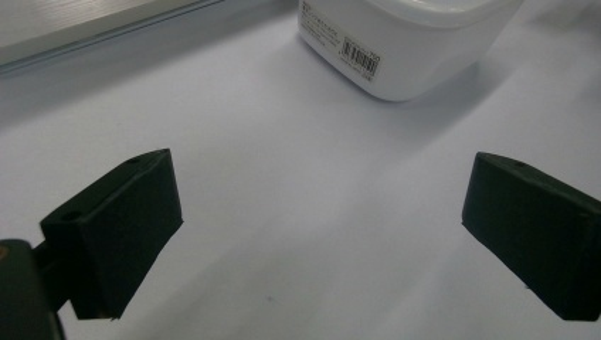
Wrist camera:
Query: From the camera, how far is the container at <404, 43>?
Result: 15.3 cm
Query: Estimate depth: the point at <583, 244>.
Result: 6.1 cm
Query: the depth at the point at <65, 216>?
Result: 6.0 cm
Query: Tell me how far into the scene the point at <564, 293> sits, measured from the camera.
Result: 6.5 cm
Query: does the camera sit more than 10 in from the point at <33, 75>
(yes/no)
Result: no
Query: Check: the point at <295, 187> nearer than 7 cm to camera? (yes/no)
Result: no
